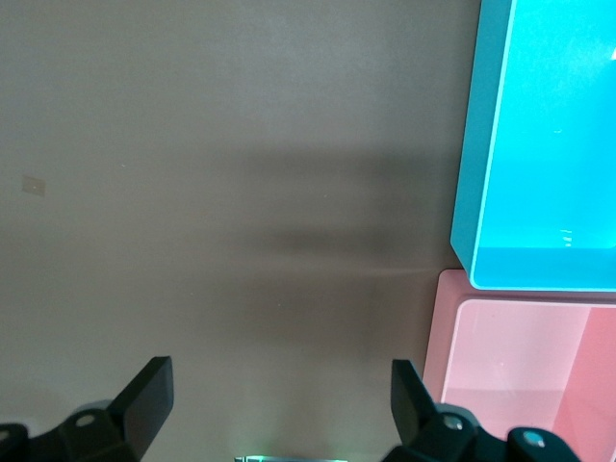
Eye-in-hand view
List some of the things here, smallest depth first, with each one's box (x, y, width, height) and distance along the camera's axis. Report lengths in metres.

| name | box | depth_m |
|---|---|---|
| blue plastic bin | [451, 0, 165, 292] | 0.479 |
| pink plastic bin | [424, 270, 192, 192] | 0.551 |

